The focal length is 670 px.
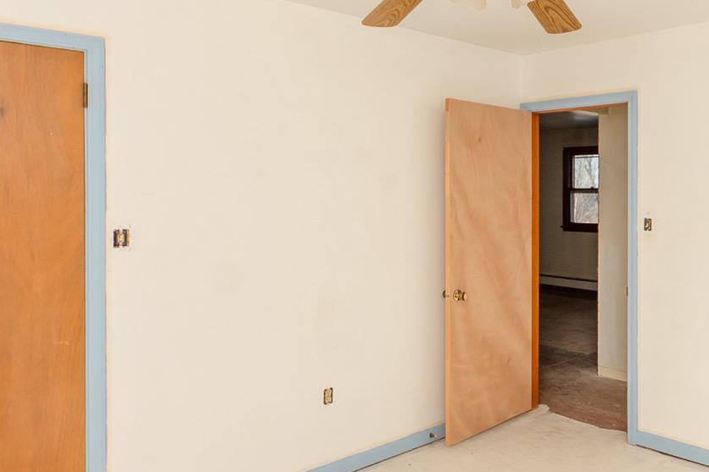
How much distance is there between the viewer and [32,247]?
278cm

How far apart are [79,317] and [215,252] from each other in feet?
1.99

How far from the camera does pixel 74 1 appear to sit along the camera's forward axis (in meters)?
2.84

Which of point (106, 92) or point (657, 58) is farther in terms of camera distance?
point (657, 58)

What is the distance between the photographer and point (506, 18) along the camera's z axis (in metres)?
3.52

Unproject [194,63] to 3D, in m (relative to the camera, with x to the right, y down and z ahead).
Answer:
(-0.66, -0.77, 3.11)

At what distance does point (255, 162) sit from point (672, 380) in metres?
2.61

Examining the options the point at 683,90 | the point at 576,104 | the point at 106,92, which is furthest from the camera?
the point at 576,104

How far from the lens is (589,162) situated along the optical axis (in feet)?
27.9

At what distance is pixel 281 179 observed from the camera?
3391mm

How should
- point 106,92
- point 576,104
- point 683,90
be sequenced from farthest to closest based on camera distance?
point 576,104 > point 683,90 > point 106,92

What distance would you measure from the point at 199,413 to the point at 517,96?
2.85 meters

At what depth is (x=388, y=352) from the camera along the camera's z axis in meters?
3.86

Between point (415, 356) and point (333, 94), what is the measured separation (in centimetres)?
159

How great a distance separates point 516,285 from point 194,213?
216 cm

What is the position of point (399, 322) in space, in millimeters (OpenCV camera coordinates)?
(302, 499, 3911)

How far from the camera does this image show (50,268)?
282cm

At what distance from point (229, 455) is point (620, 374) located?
322cm

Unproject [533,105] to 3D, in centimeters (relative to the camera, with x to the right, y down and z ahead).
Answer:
(125, -89, 439)

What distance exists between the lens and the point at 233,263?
3257 millimetres

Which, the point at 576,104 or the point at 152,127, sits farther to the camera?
the point at 576,104

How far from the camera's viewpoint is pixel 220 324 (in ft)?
10.6
